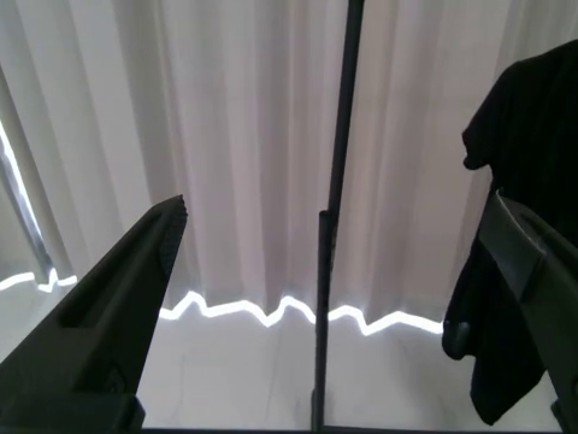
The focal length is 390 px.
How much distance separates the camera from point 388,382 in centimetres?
117.8

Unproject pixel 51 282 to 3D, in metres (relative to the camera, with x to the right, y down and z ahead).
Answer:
(-0.859, 0.239, 1.437)

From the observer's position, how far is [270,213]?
113.3 centimetres

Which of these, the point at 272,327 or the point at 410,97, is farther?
the point at 272,327

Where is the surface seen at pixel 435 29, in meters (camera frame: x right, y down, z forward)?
(0.312, -0.399, 0.824)

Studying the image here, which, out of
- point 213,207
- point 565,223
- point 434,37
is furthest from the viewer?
point 213,207

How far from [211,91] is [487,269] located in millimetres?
724

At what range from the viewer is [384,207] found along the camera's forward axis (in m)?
1.11

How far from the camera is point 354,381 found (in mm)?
1184

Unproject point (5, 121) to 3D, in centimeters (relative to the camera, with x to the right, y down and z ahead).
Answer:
(-75.4, -25.5, 106.3)

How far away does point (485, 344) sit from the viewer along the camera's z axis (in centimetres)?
71.2

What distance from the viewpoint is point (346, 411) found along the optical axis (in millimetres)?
1125

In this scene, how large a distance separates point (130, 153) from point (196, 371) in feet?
2.18

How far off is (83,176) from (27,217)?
0.34 metres

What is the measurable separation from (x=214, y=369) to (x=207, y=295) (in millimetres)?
255

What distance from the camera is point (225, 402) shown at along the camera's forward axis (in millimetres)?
1131

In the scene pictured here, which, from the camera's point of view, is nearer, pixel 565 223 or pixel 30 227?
pixel 565 223

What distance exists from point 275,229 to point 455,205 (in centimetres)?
52.0

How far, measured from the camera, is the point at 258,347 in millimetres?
1245

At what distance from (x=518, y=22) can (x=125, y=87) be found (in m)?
0.89

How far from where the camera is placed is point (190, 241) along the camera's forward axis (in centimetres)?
124.0

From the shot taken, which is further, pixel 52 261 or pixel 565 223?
pixel 52 261

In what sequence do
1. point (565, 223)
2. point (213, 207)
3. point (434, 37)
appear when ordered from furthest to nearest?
point (213, 207), point (434, 37), point (565, 223)
